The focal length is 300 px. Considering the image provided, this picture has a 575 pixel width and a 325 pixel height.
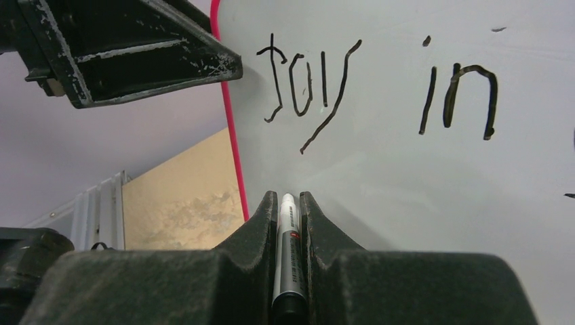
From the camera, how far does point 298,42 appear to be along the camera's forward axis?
6.30 inches

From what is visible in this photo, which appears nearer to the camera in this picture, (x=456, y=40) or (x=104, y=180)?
(x=456, y=40)

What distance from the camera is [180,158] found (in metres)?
0.570

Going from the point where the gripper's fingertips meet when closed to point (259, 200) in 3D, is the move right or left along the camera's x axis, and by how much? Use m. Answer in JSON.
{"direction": "left", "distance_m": 0.025}

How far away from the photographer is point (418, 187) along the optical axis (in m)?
0.149

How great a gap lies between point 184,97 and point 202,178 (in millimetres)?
171

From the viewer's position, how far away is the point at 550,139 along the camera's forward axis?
10.9cm

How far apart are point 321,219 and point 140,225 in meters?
0.439

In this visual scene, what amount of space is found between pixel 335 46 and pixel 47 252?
0.335m

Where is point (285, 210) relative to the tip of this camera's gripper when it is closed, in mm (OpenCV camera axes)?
(-1, -7, -19)

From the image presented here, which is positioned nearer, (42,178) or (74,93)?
(74,93)

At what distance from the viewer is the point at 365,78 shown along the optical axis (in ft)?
0.474

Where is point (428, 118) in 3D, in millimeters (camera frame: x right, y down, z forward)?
(62, -22, 133)

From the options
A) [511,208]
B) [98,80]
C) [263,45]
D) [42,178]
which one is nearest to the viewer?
[511,208]

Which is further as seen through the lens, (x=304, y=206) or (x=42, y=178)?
(x=42, y=178)

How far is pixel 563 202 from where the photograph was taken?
11.4 centimetres

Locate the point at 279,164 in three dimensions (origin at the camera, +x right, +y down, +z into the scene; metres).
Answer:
(-0.010, -0.001, 0.208)

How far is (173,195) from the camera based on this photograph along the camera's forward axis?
0.494 m

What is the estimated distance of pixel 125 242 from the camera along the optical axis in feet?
1.471

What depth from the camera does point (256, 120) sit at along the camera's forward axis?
0.204 m

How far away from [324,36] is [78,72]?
121 mm

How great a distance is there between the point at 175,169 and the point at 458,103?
0.512m

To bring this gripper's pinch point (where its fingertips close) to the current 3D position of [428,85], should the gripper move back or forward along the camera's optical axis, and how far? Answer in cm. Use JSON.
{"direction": "back", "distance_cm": 2.0}

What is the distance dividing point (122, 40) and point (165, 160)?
19.75 inches

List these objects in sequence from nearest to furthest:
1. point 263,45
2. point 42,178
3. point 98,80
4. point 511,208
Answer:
point 511,208
point 98,80
point 263,45
point 42,178

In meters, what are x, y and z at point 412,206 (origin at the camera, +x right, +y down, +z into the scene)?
(0.064, 0.021, 0.156)

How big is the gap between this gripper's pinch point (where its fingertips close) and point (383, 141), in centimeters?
6.3
